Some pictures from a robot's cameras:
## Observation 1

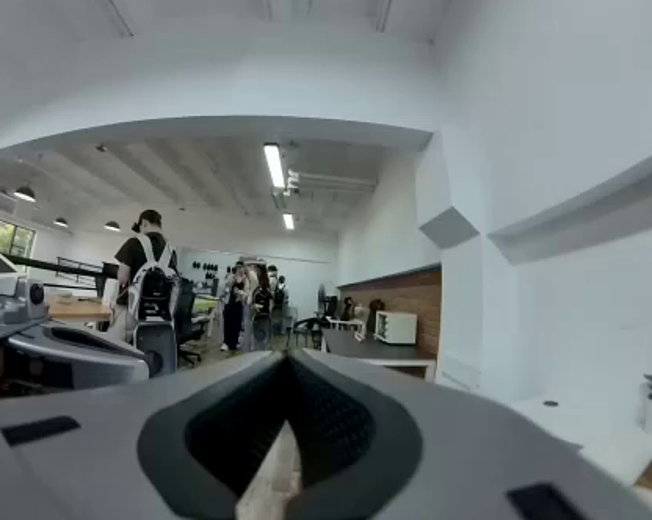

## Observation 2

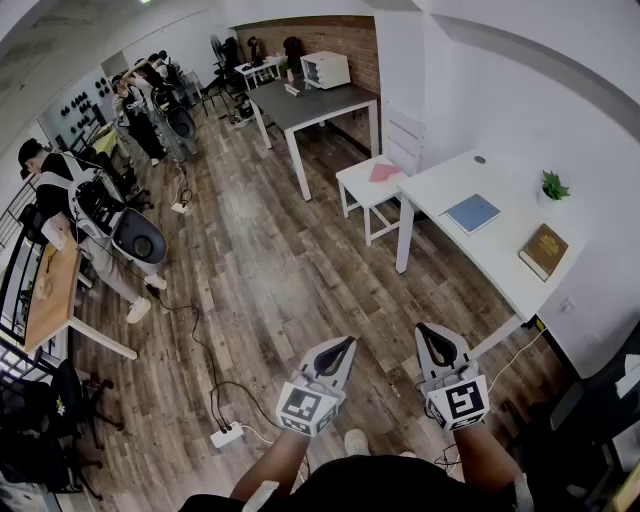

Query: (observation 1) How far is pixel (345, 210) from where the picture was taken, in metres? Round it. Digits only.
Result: 5.3
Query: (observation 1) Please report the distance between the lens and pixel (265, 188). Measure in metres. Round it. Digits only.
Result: 4.7
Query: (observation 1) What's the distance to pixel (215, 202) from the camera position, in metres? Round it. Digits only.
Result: 4.9
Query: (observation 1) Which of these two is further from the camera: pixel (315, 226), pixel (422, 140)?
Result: pixel (315, 226)
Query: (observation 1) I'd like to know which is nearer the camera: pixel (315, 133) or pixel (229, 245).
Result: pixel (315, 133)
